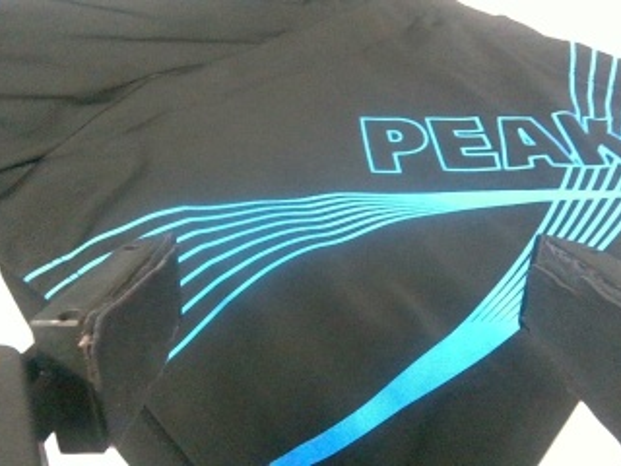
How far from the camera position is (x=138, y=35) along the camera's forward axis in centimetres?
27.3

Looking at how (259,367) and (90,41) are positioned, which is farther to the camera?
(90,41)

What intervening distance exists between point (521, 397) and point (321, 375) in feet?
0.22

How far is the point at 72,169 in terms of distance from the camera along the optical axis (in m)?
0.20

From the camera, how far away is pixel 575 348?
77mm

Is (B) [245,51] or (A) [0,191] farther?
(B) [245,51]

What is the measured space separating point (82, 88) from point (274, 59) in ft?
0.37

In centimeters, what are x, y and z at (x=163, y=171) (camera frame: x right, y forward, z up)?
(-6.9, 19.7, 2.9)

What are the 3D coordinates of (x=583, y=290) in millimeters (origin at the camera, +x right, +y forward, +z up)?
(49, 75, -10)

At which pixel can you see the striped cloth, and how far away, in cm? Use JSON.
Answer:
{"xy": [334, 255], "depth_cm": 16.9}

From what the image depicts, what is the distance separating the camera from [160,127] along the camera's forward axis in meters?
0.22

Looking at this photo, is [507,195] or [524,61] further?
[524,61]

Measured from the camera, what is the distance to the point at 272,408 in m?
0.14

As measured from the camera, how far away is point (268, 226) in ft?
0.58

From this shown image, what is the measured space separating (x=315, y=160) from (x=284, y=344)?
92mm

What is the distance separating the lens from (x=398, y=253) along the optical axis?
17.2 centimetres

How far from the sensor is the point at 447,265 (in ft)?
0.56

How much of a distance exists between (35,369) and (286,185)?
0.14 metres
